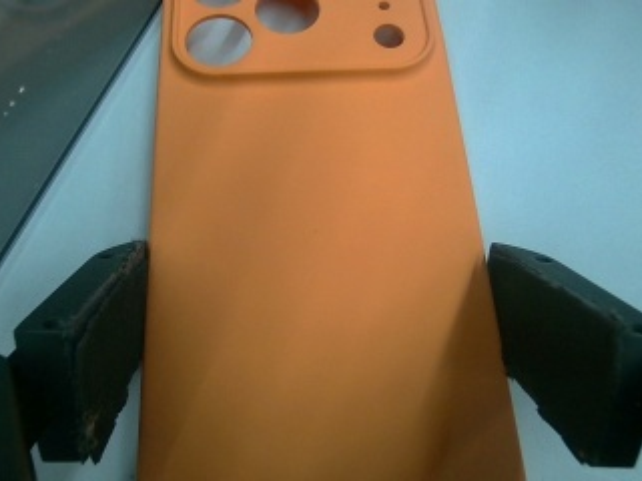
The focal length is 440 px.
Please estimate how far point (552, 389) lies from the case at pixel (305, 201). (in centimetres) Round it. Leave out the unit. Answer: 5
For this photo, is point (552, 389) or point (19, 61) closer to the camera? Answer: point (552, 389)
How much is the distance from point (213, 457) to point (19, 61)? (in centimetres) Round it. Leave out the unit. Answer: 11
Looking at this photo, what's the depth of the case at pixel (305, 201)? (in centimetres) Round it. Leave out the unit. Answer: 9
